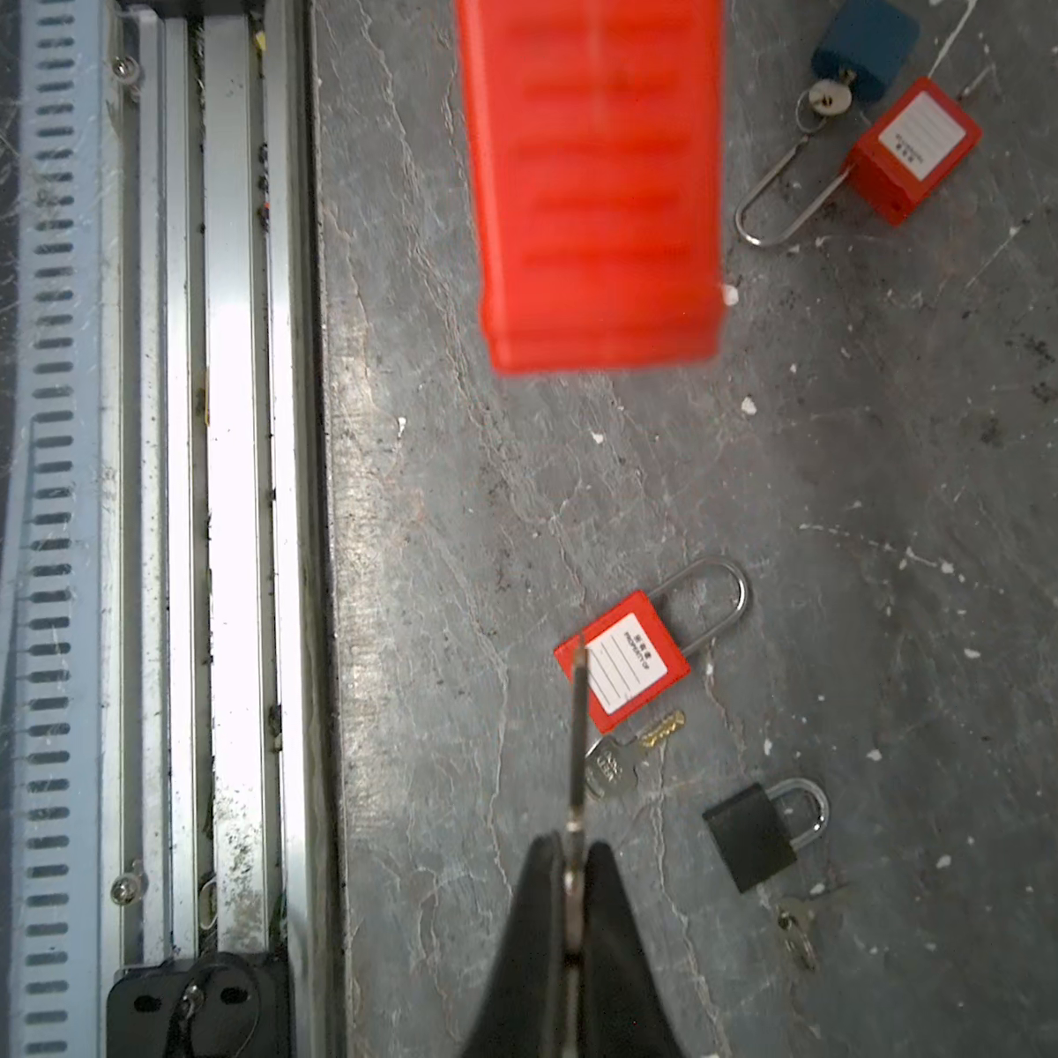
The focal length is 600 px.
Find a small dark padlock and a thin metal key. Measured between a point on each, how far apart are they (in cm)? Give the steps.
Small dark padlock: at (756, 846), depth ≈ 24.8 cm
Thin metal key: at (609, 765), depth ≈ 26.0 cm
Offset across the image ≈ 6.7 cm
Depth offset = 26.0 - 24.8 = 1.2 cm
Distance = √(offset across the image² + depth offset²) = √(6.7² + 1.2²) = 6.8 cm
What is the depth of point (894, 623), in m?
0.268
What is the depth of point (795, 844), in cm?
25.3
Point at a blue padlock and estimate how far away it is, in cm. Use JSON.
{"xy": [868, 41], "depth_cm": 27.9}
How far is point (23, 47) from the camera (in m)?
0.289
